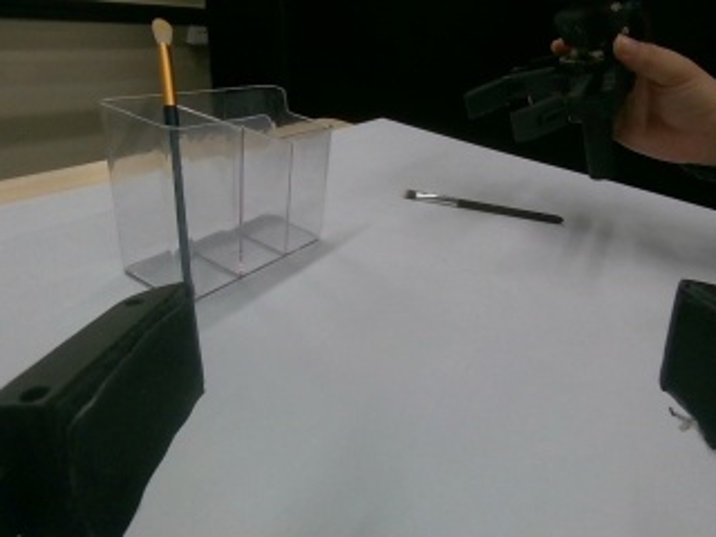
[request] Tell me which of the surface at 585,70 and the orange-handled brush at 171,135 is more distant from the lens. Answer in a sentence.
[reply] When the surface at 585,70 and the orange-handled brush at 171,135 are compared by camera distance, the farther is the surface at 585,70.
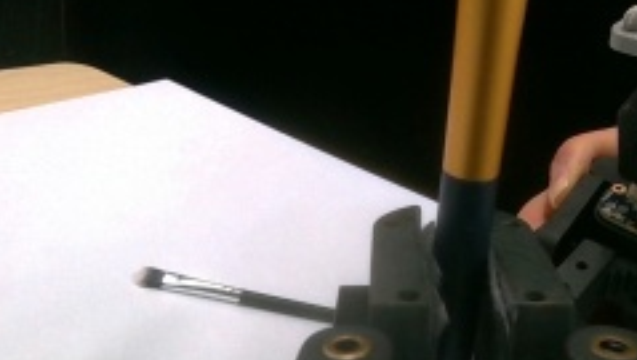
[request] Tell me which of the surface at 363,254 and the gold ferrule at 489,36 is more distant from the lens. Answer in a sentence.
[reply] When the surface at 363,254 and the gold ferrule at 489,36 are compared by camera distance, the farther is the surface at 363,254.
